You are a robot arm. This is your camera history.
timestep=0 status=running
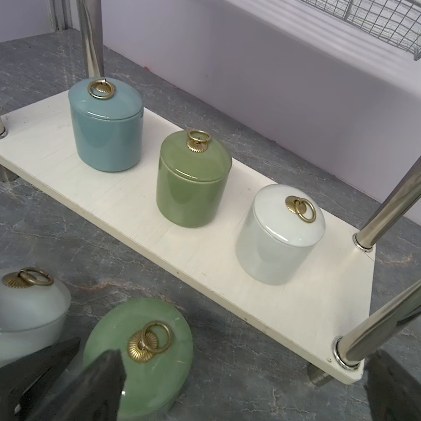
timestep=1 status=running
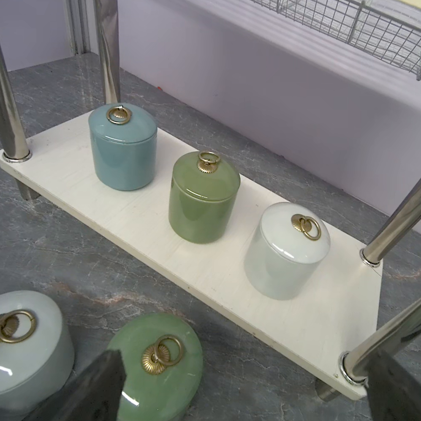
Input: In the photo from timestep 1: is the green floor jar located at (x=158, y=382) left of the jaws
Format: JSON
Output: {"result": true}
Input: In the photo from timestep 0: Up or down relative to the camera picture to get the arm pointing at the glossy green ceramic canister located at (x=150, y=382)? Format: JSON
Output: {"result": "down"}
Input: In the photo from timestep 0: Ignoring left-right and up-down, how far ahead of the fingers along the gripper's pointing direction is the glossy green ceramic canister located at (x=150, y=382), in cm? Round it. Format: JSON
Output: {"result_cm": 7}
